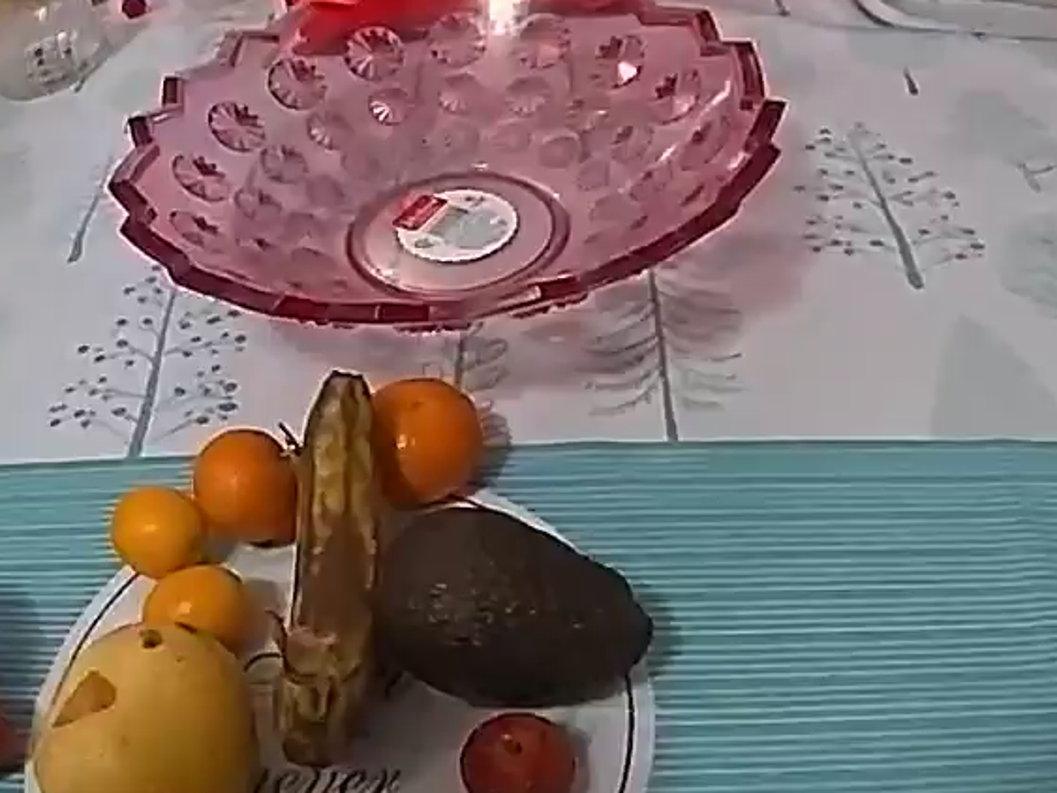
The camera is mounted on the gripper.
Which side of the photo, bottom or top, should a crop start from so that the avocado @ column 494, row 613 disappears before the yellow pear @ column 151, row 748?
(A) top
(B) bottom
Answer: A
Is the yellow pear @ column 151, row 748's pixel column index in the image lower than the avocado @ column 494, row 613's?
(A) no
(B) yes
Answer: B
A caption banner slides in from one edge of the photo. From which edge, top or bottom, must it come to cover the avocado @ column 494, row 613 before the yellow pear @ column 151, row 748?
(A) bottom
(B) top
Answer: B
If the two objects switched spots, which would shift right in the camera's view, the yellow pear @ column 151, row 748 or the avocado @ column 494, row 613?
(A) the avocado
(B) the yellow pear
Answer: B
